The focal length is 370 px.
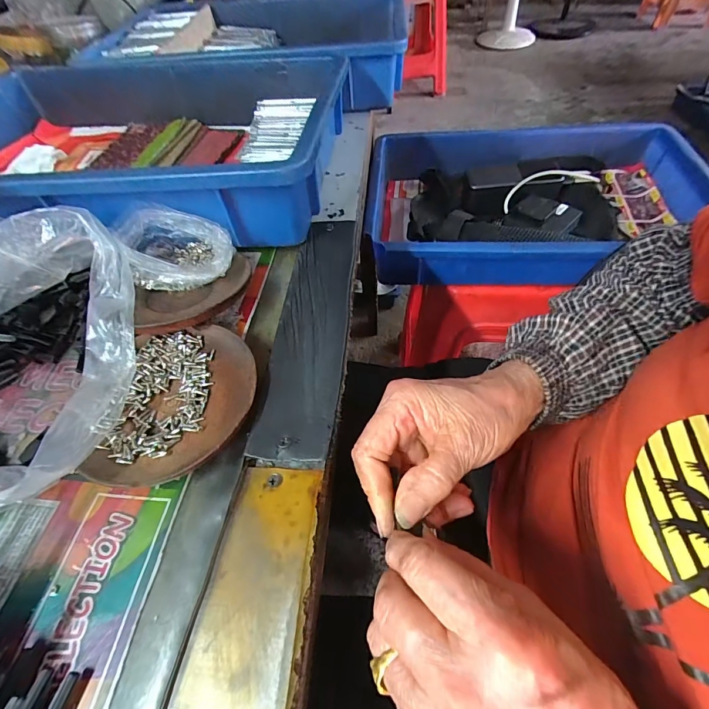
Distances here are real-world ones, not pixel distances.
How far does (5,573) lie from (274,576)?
14.3cm

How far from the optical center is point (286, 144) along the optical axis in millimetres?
425

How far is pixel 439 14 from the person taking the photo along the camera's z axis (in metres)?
2.137

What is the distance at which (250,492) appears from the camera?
0.210m

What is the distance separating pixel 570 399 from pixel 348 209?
0.264 m

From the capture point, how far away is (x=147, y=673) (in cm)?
16.3

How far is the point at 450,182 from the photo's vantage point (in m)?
0.597

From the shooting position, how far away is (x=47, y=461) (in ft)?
0.617

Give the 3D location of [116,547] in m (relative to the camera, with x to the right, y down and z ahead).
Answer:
(-0.127, 0.103, 0.197)

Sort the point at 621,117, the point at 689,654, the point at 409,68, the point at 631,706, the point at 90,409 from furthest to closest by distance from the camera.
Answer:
the point at 409,68 → the point at 621,117 → the point at 90,409 → the point at 689,654 → the point at 631,706

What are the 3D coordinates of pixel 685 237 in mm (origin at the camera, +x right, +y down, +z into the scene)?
(252, -89, 282)

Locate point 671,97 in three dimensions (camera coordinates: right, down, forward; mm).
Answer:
(1594, -1296, 1862)

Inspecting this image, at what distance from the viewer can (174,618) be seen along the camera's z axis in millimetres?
173

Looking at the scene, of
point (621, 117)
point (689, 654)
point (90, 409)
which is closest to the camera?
point (689, 654)

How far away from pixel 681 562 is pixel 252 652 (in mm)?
198

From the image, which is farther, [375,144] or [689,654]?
[375,144]

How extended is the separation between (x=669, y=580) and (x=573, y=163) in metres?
0.616

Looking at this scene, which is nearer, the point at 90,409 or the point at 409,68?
the point at 90,409

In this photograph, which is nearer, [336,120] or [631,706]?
[631,706]

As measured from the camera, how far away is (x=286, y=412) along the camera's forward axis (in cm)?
23.0

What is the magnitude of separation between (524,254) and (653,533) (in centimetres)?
31.2

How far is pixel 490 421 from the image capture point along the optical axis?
0.205m

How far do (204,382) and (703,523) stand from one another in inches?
10.68
